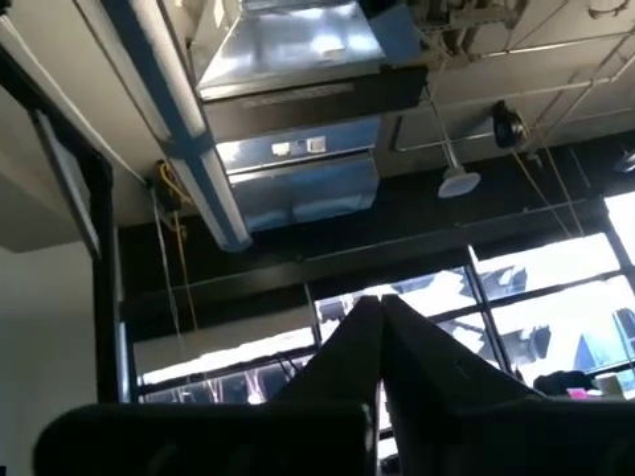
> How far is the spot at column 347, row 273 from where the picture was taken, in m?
3.97m
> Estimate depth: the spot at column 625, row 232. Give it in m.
4.15m
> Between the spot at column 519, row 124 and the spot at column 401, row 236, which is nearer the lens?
the spot at column 519, row 124
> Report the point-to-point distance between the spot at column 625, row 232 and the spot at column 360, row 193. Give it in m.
2.88m
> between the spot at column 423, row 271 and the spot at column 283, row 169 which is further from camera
the spot at column 423, row 271
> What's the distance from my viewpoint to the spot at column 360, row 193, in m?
3.45m
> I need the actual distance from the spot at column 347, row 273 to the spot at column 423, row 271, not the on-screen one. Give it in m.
0.74m
